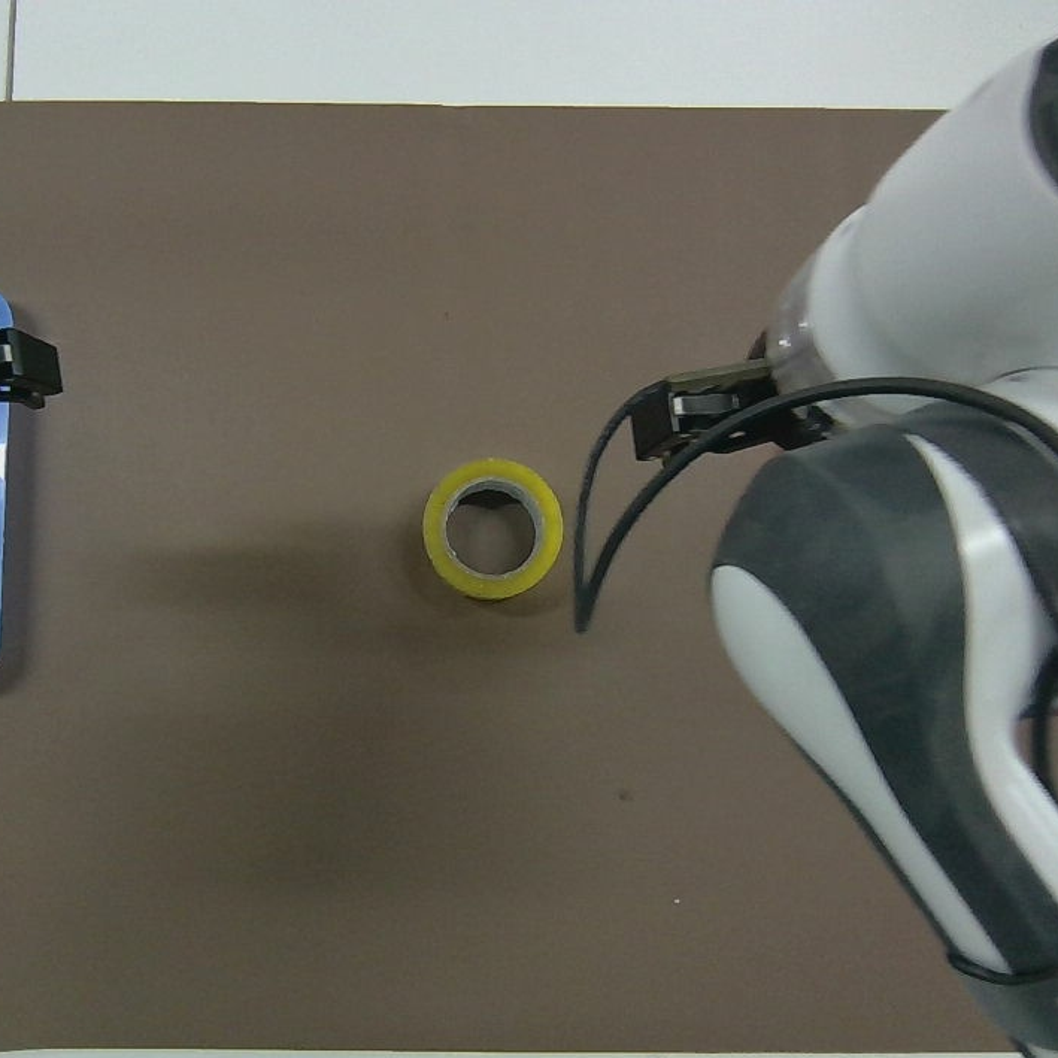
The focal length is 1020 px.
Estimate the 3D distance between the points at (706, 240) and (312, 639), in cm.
48.0
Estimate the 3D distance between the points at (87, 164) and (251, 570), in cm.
38.6
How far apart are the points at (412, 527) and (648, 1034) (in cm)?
44.8
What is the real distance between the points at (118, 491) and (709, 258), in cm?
54.4
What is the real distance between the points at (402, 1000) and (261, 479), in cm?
43.9
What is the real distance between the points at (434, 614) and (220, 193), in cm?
41.0
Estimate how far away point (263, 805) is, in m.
0.836
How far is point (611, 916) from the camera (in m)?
0.819
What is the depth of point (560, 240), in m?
0.886
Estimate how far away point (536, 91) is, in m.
0.904
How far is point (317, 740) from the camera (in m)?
0.839
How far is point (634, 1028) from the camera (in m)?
0.815
